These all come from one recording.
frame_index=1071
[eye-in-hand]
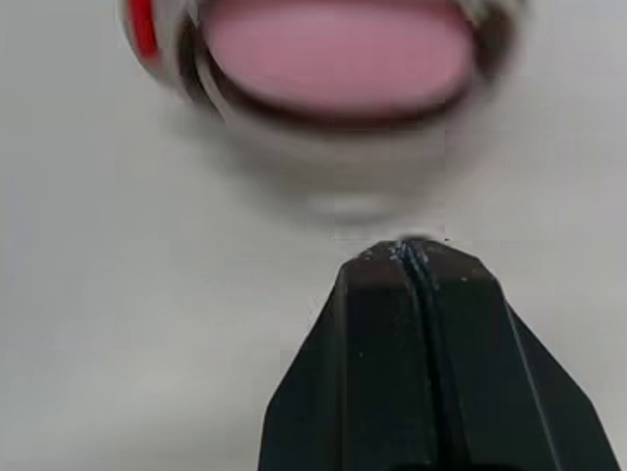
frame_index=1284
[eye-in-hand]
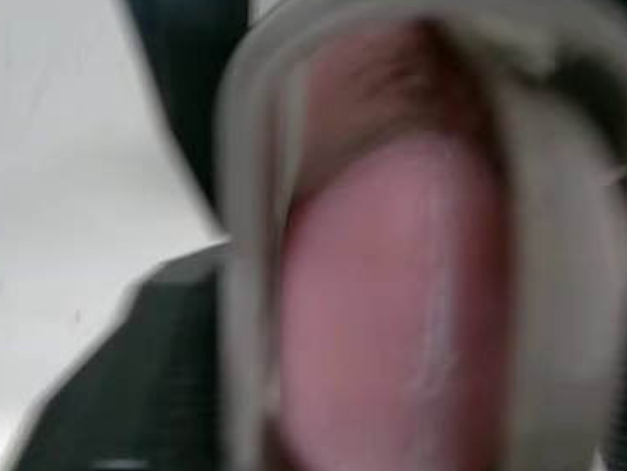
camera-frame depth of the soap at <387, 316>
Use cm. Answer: 6.0
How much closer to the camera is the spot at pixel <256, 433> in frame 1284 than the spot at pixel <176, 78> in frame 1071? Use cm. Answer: 6.1
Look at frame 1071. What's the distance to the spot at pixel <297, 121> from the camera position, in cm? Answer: 12.5
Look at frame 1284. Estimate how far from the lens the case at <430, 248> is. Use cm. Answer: 5.9
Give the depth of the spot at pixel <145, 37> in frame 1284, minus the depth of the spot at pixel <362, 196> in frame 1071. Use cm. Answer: -8.5
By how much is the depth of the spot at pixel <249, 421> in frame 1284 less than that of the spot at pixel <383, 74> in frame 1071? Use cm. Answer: 5.0
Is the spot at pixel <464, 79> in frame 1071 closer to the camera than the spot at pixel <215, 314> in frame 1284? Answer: no
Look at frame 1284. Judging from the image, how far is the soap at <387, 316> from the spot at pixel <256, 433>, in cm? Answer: 1.9
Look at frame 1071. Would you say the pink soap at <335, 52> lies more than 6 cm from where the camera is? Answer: yes
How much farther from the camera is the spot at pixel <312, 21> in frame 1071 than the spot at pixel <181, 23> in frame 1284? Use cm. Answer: 4.8
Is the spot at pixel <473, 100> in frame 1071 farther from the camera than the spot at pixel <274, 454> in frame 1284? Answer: yes
